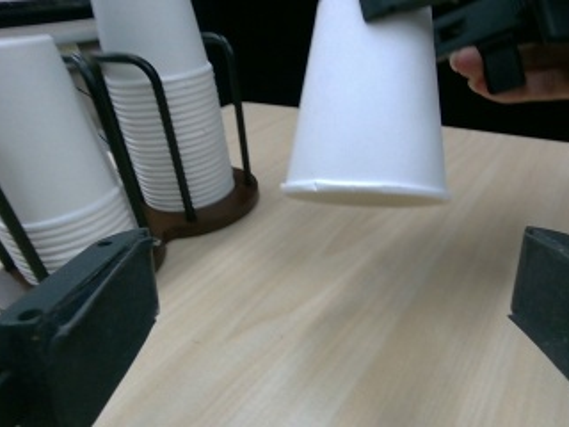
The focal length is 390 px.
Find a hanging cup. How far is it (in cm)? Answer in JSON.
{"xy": [372, 96], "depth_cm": 15.1}
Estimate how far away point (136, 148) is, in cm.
27.8
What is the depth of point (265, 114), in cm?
54.2
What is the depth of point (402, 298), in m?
0.22
